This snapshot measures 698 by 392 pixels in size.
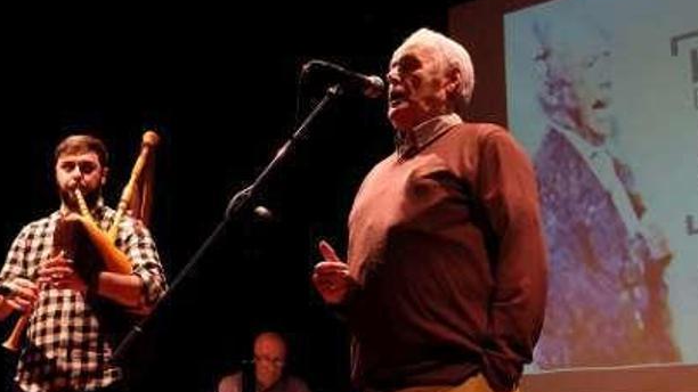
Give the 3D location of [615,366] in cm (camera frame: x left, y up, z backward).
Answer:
(-99, -64, -391)

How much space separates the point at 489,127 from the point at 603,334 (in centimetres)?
210

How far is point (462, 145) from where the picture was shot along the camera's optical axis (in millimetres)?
2063

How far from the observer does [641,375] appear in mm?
3823

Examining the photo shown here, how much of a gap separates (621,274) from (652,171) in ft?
1.33

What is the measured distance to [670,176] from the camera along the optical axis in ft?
12.7

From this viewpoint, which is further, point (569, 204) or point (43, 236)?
point (569, 204)

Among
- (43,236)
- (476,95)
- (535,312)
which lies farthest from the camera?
(476,95)

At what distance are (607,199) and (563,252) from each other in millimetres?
272

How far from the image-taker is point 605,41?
4.13m

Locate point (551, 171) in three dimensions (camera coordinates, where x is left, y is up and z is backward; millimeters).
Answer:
(-824, 100, -4262)

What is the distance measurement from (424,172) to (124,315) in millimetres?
1114

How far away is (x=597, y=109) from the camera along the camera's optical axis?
413 cm

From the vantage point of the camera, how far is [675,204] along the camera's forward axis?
3825 mm

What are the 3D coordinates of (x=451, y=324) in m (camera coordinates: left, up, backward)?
(-0.19, -0.23, -1.91)

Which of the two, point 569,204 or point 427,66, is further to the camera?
point 569,204

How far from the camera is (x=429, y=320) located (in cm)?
192

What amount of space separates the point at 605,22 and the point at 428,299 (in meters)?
2.53

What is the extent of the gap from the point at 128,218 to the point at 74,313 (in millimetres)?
306

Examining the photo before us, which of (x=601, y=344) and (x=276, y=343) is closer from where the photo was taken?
(x=601, y=344)

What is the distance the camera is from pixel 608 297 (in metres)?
3.97

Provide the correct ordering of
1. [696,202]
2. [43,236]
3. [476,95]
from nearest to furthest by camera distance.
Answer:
[43,236]
[696,202]
[476,95]

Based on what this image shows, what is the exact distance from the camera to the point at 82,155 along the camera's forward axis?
2874mm
